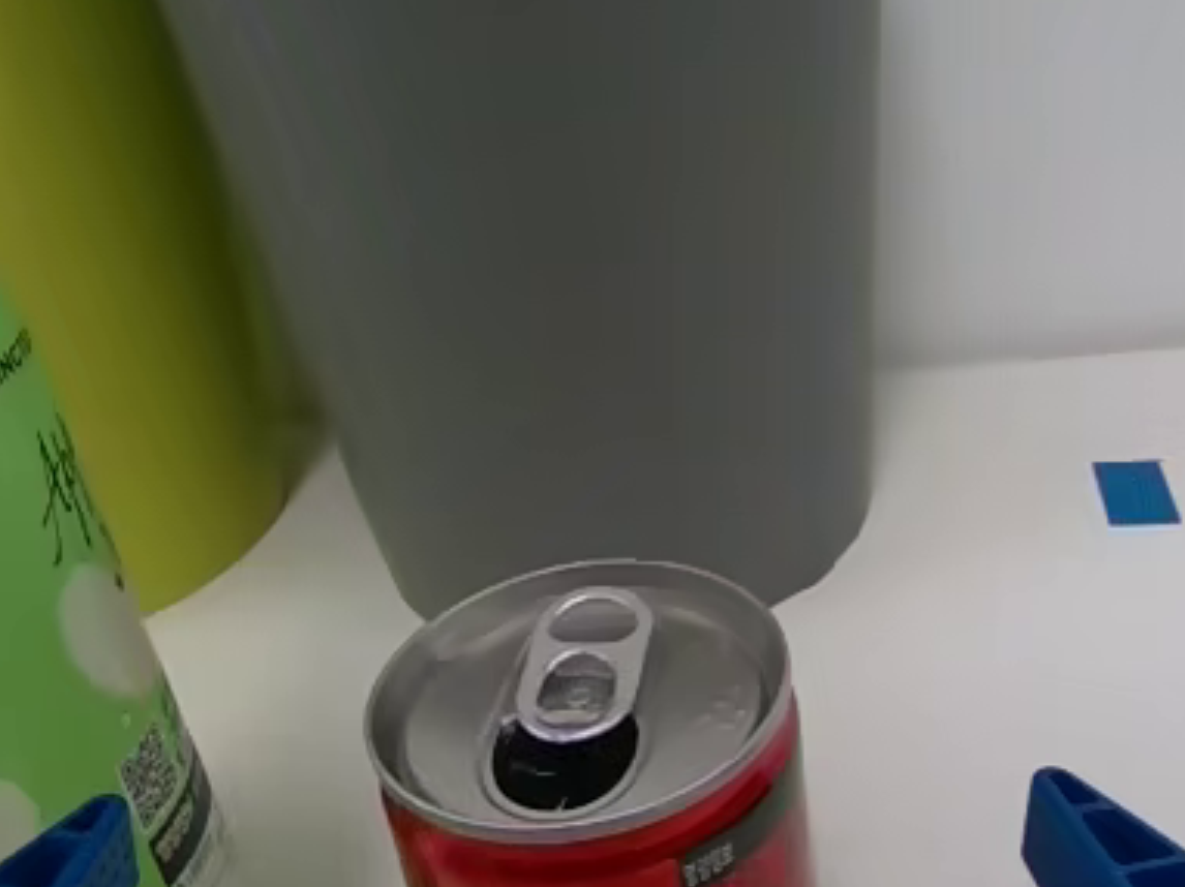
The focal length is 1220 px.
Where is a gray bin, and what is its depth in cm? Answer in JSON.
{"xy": [547, 85], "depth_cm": 25.4}
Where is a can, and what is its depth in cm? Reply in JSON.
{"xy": [603, 838], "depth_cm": 12.8}
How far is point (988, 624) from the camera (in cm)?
31.3
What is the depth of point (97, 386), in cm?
35.4
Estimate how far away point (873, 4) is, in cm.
29.6
